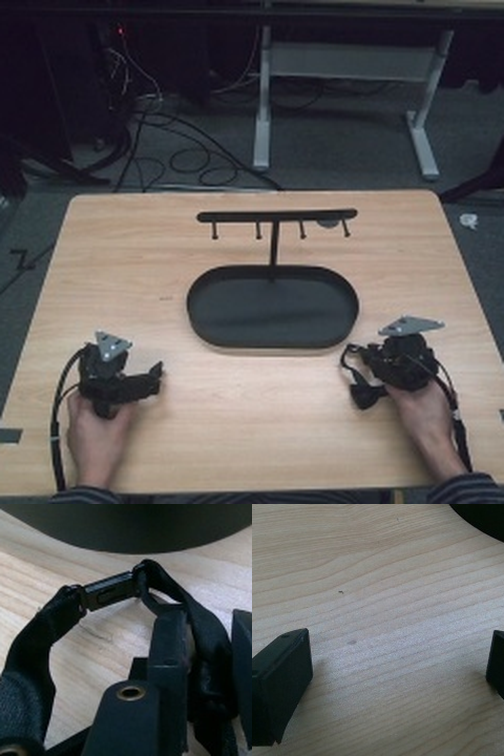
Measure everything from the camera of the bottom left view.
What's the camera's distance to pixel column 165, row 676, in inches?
It's about 2.8 inches away.
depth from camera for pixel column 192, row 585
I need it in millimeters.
It's roughly 122 millimeters from the lens.
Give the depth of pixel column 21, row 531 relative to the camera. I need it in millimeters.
143 millimeters or so.
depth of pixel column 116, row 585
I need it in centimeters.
That's 10.2 centimeters.
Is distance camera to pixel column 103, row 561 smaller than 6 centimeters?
no
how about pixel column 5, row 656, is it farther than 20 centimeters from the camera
no
